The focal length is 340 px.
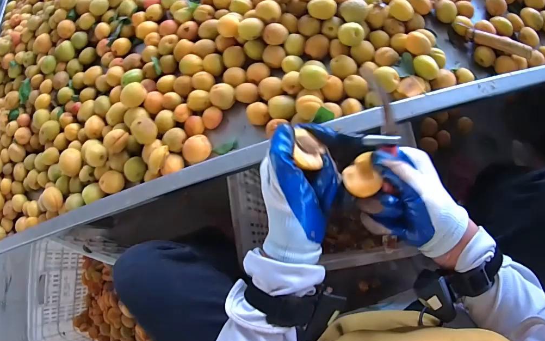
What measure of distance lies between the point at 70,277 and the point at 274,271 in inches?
34.23

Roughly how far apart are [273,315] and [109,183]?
14.25 inches

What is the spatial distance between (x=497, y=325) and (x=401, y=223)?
17.5cm

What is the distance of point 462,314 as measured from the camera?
0.36m

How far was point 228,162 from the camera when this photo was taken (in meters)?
0.46

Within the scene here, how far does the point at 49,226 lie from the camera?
1.680ft

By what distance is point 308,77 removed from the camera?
460 mm

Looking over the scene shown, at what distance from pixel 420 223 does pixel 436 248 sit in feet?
0.14

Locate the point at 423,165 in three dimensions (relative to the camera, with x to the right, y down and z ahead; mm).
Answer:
(154, -6, 316)

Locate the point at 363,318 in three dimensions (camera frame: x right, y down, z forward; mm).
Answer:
(126, 203, 417)

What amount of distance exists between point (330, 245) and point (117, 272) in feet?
1.67

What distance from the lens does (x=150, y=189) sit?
484 millimetres

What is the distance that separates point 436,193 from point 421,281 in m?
0.10

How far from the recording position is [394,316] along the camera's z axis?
0.42 m

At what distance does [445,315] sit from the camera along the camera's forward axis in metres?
0.32

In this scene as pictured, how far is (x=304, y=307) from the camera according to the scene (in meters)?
0.33

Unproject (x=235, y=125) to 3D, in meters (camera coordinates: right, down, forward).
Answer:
(-0.059, -0.072, 0.534)

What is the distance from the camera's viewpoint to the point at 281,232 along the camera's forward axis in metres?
0.32
